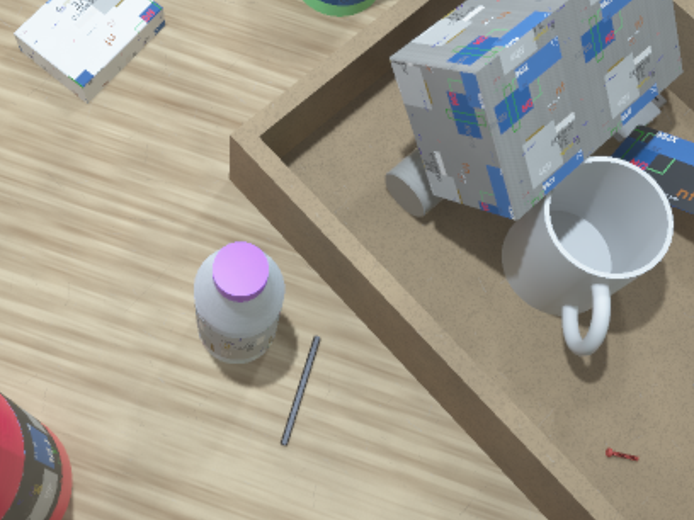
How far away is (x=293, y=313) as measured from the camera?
0.642 metres

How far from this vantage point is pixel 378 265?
580 millimetres

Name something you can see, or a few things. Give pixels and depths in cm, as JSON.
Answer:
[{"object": "box", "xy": [91, 29], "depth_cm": 65.6}]

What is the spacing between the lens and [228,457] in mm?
609

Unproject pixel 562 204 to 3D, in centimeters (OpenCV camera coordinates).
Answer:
(14.4, -3.8, 66.9)

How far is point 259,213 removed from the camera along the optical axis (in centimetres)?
65.9

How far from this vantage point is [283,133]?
0.628 metres

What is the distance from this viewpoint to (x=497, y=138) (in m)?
0.534

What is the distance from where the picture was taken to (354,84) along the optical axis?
0.662 m

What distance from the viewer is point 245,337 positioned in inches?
21.72

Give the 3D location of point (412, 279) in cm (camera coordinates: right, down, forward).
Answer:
(4.3, 1.3, 65.6)
